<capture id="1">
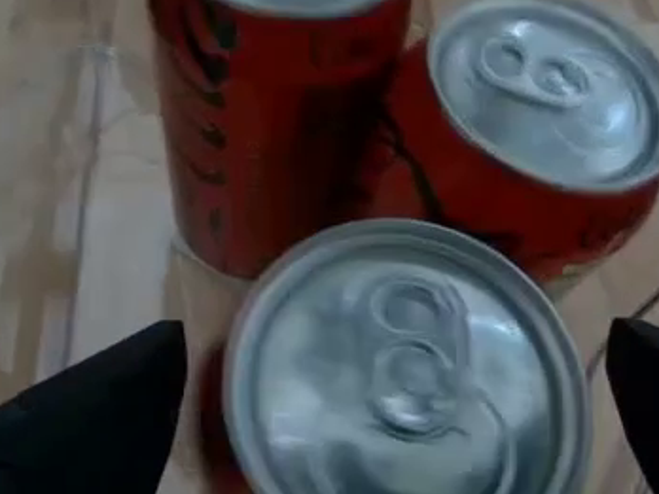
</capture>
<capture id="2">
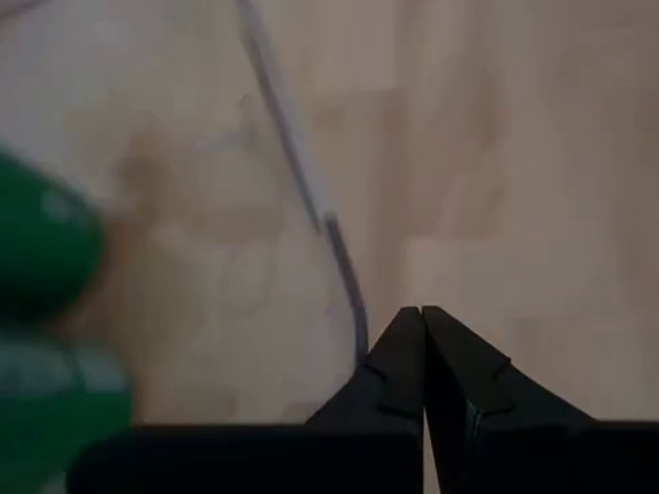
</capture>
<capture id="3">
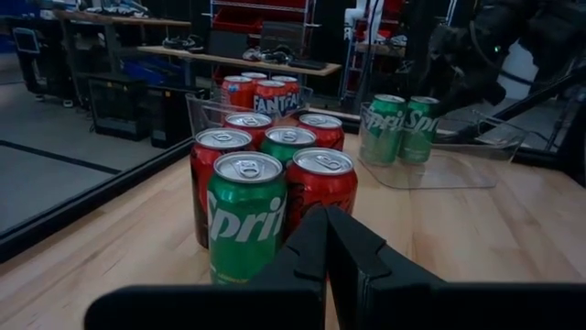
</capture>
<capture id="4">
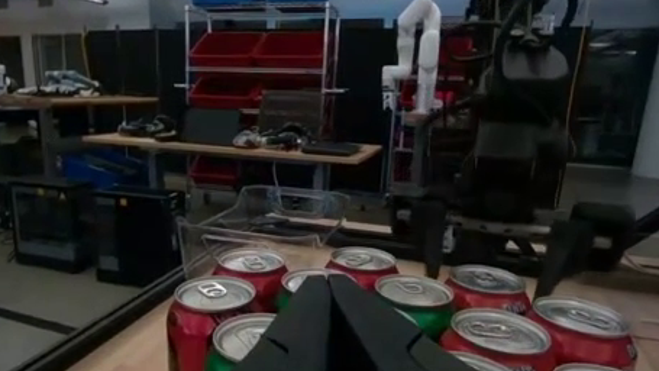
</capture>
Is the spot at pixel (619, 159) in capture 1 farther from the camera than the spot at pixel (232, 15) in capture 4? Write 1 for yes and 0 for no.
0

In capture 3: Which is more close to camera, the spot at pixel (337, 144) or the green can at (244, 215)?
green can at (244, 215)

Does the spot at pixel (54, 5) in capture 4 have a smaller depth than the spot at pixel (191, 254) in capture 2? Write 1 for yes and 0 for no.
0

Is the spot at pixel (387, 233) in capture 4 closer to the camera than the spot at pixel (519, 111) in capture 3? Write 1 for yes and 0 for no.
0

